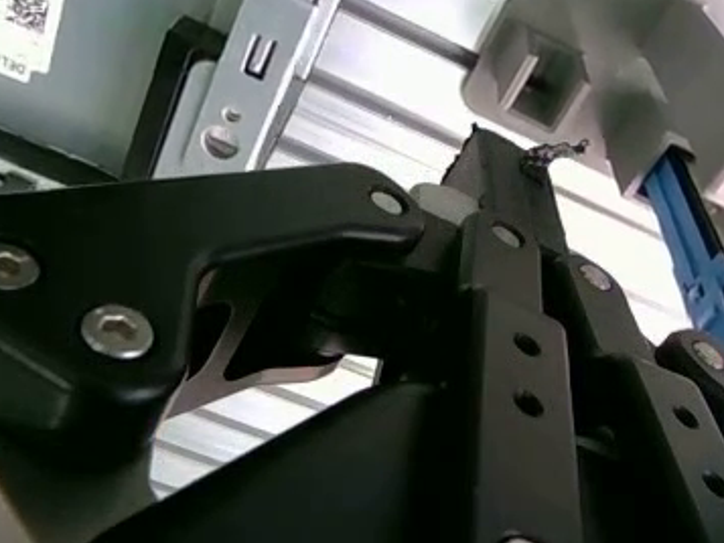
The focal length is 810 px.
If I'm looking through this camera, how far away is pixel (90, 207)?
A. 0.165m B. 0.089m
B

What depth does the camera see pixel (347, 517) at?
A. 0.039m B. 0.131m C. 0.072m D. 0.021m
C

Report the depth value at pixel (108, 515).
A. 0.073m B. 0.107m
A

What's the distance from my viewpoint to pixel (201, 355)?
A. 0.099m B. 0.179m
A

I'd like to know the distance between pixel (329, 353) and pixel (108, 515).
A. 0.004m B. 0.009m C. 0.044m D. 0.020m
C

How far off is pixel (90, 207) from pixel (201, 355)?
0.022m

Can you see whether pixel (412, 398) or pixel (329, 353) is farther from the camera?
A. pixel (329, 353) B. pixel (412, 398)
A

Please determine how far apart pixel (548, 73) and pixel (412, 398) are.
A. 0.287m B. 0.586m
A

